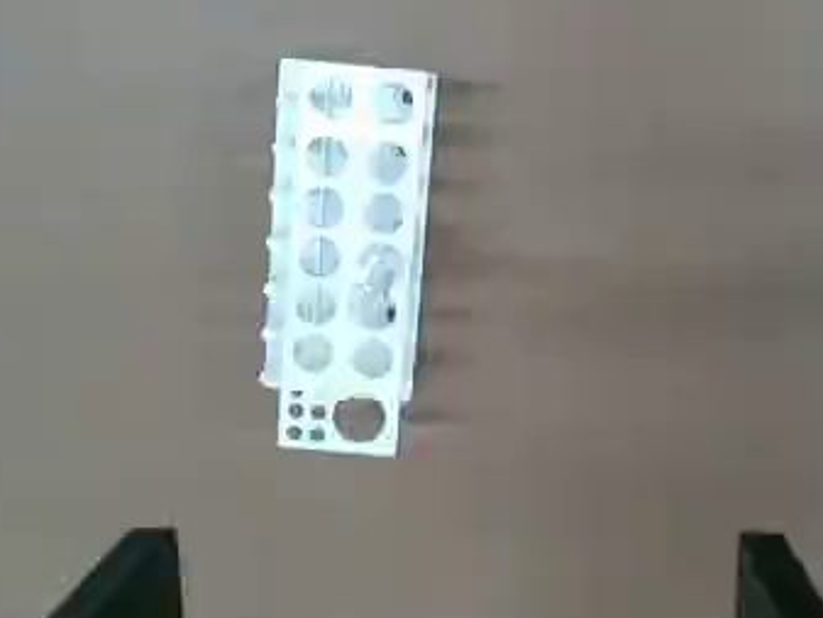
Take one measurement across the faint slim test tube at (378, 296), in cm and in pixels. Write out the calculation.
Physical span: about 4.2 cm
Edge pixels: (378, 252), (378, 326)
Span in pixels = 326 - 252 = 74 px
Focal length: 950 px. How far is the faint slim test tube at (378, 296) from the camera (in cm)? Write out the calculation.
Depth = focal length * physical span / span in pixels = 950 * 4.2 / 74 = 53.9 cm
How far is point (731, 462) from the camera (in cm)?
65.9
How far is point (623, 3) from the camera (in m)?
0.603
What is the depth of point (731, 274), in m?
0.635
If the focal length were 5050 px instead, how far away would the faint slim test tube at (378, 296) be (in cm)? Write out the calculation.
Depth = focal length * physical span / span in pixels = 5050 * 4.2 / 74 = 286.6 cm
